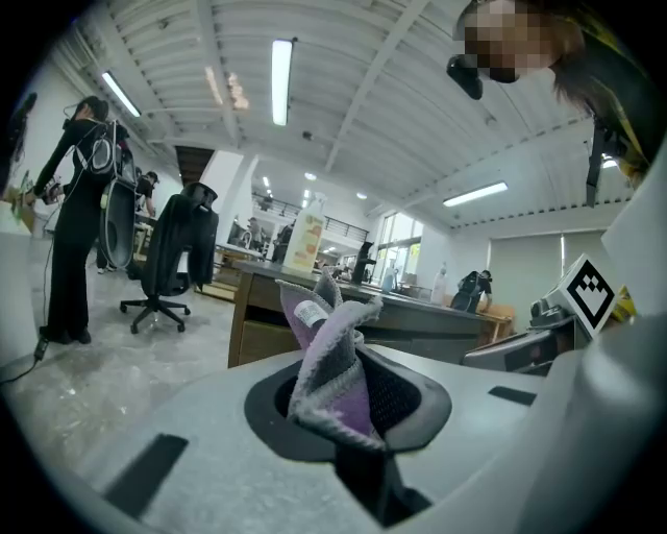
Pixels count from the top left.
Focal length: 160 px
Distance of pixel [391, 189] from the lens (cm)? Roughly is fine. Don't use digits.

Three hundred thirty centimetres.

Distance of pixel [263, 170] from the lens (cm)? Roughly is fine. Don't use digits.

Three hundred forty-five centimetres.

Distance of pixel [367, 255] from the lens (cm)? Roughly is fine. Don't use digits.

Seventy-six centimetres.

